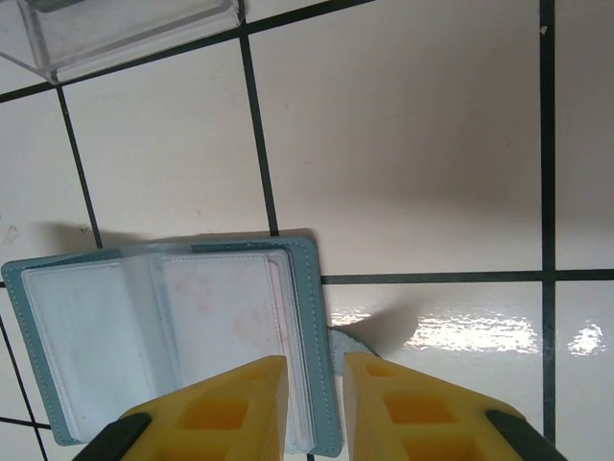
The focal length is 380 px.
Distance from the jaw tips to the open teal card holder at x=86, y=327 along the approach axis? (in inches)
3.0
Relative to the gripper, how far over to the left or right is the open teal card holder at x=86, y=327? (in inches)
4.3 left
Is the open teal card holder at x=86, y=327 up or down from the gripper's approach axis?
down
